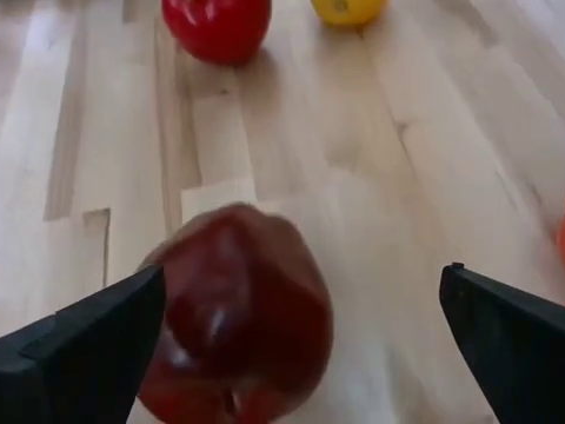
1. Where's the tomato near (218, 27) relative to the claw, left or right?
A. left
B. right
A.
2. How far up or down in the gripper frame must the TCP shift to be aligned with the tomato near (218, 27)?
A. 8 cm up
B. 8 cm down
A.
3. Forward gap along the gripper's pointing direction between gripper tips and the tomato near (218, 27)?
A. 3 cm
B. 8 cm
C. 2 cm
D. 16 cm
D.
